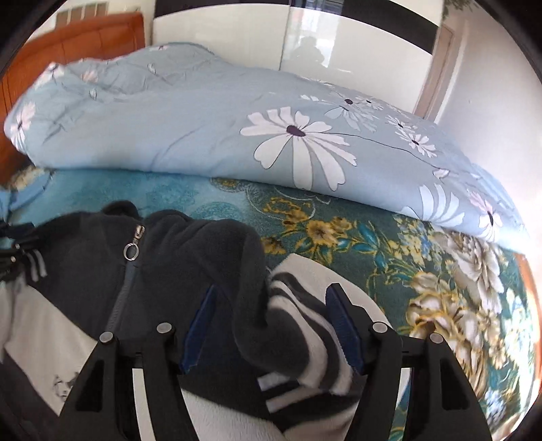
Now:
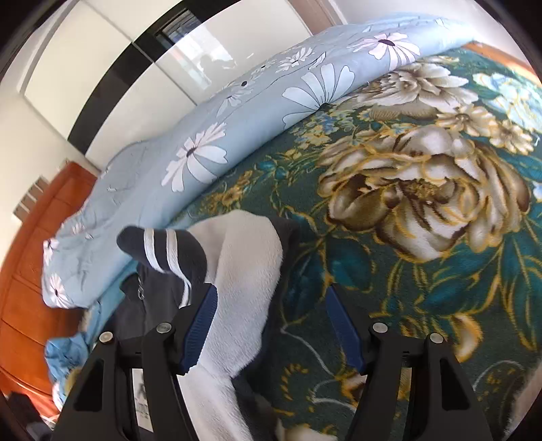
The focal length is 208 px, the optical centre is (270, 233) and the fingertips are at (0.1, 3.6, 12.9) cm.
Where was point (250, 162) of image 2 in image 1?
[349, 210]
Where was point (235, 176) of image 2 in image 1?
[328, 210]
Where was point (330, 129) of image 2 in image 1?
[425, 253]
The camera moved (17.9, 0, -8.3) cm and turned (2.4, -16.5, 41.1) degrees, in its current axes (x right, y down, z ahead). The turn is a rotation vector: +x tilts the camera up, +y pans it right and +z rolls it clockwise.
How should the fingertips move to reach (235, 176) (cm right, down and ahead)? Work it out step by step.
Same point in image 1: (328, 210)
Lens distortion: small
With the camera's turn undone = (328, 210) rotated by (-2.4, 16.5, -41.1) degrees = (362, 158)
Disparity in x = 362 - 235 = 127 px
Pixels from centre = 362 - 270 = 92 px
Depth = (focal length × move right - pixels from centre × move ahead) / disparity = (208 × 17.9 - 92 × (-8.3)) / 127 = (3723.2 - (-763.6)) / 127 = 4486.8 / 127 = 35.3 cm
Right of the camera ≈ -6.1 cm
Down from the camera ≈ -10.0 cm
Offset = (right, down, depth) - fingertips = (-6.1, -10.0, 35.3) - (0.1, 3.6, 12.9) = (-6.2, -13.6, 22.4) cm
If I closed now, would that point be between the fingertips? no
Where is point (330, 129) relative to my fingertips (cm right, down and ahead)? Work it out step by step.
Same point in image 1: (425, 253)
Lens distortion: too large to triangulate
Depth ≈ 26.5 cm
Right of the camera ≈ 8.6 cm
Down from the camera ≈ -15.0 cm
Offset = (right, down, depth) - fingertips = (8.6, -15.0, 26.5) - (0.1, 3.6, 12.9) = (8.5, -18.6, 13.6) cm
If I closed now, would that point be between the fingertips? no
